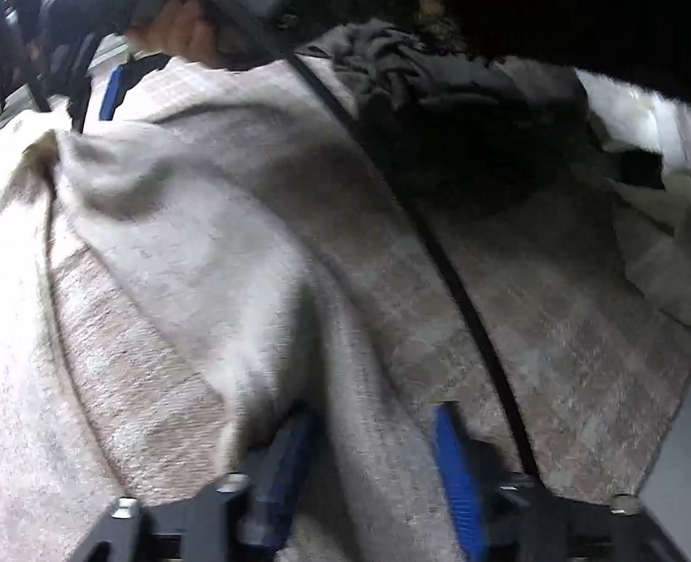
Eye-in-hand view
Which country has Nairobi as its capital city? Nairobi is the capital of Kenya.
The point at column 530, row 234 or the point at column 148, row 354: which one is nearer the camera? the point at column 148, row 354
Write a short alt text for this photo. A gripper with blue pads reaches over a rumpled light-coloured cloth, with a black cable hanging across the view.
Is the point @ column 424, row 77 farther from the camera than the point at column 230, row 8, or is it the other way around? the point @ column 424, row 77
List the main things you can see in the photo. Gripper fingers, pale cloth, checked fabric, black cable, dark bunched fabric, part of a hand
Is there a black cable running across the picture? Yes, there is.
